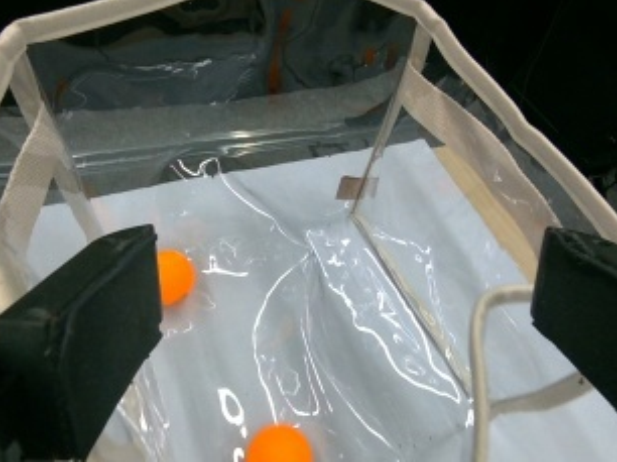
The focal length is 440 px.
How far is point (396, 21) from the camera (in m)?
0.255
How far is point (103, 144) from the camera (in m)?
0.280
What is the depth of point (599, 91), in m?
1.300
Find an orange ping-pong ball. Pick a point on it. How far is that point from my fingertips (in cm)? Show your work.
Where the fingertips would meet: pixel (344, 244), depth ≈ 11.2 cm
Orange ping-pong ball: pixel (176, 265), depth ≈ 33.0 cm
Forward = object depth − fingertip depth = 33.0 − 11.2 = 21.8 cm
Right of the fingertips ≈ -10.9 cm
Down from the fingertips ≈ 2.8 cm
Total distance = √(forward² + right² + down²) = √(21.8² + (-10.9)² + 2.8²) = 24.5 cm
